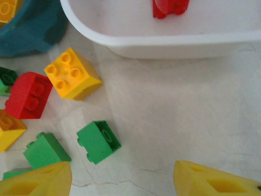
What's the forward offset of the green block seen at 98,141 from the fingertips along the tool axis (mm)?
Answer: about 46 mm
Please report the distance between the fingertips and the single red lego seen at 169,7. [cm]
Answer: about 12 cm
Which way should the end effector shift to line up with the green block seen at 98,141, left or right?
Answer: left
